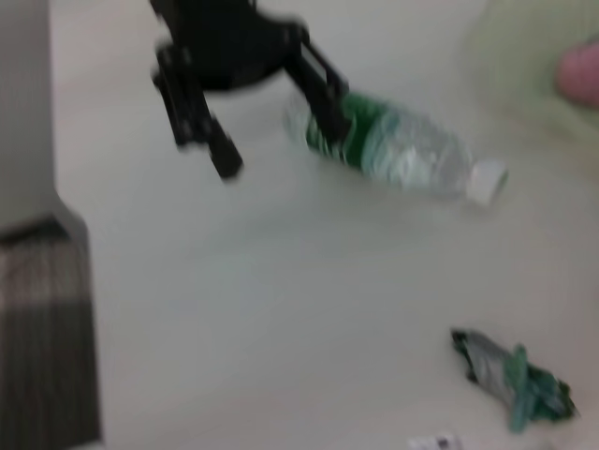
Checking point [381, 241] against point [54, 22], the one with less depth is point [381, 241].
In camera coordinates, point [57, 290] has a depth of 107.5 cm.
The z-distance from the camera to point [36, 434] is 92.7 cm.
